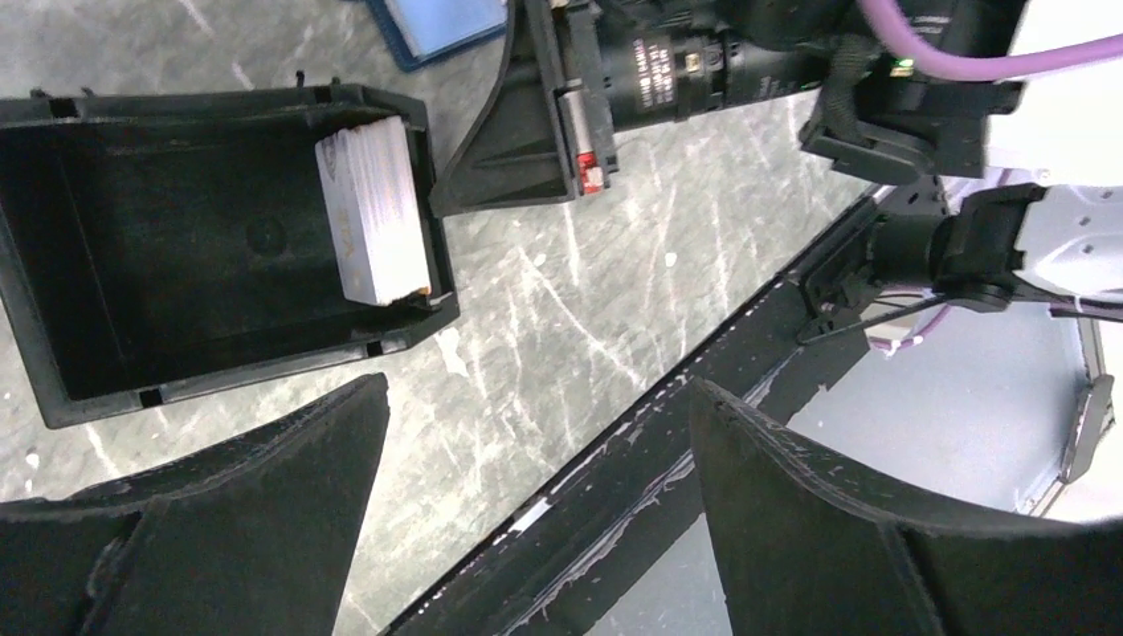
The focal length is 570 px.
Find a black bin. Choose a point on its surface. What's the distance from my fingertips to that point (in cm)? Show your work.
Where the fingertips would meet: at (536, 389), depth ≈ 14.9 cm
Black bin: at (174, 290), depth ≈ 28.9 cm
Ahead = object depth − fingertip depth = 28.9 − 14.9 = 14.0 cm
Right of the fingertips ≈ -19.1 cm
Down from the fingertips ≈ -3.3 cm
Straight-line distance = √(ahead² + right² + down²) = √(14.0² + (-19.1)² + (-3.3)²) = 23.9 cm
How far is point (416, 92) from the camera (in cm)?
33.1
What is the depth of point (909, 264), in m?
0.472
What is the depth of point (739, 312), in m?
0.474
